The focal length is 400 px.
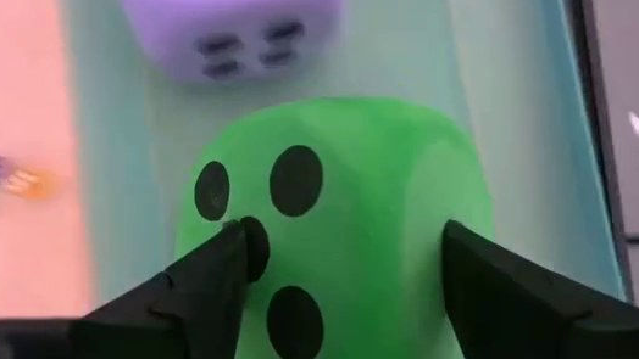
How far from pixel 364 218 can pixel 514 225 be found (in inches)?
6.02

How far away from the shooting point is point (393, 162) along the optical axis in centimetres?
9.3

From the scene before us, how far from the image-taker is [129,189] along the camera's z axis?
19.2cm

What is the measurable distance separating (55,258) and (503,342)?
0.197 metres

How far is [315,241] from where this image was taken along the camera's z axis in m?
0.094

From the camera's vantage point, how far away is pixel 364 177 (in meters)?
0.092

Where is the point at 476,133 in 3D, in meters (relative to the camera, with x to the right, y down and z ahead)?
(0.083, -0.025, 0.211)

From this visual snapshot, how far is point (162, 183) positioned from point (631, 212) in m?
1.414

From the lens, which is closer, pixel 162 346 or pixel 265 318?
pixel 162 346

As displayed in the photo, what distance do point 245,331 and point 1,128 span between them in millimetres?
172

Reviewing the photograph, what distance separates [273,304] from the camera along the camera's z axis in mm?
99

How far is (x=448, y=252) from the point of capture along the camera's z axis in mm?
95

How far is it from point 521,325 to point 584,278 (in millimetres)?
177

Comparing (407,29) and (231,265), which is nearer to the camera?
(231,265)

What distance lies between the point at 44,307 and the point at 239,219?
145 mm

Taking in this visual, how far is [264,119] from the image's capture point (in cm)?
10.7

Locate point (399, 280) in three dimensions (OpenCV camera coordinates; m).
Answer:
(0.018, 0.023, 0.090)

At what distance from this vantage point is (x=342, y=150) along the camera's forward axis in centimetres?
9.4

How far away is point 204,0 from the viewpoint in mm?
120

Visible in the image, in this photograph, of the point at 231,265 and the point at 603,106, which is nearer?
the point at 231,265

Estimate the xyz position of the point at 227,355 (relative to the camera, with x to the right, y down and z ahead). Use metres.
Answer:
(-0.019, 0.037, 0.082)

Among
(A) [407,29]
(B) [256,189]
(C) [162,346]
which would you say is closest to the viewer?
(C) [162,346]

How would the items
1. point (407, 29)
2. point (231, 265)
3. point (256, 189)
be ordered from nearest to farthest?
1. point (231, 265)
2. point (256, 189)
3. point (407, 29)
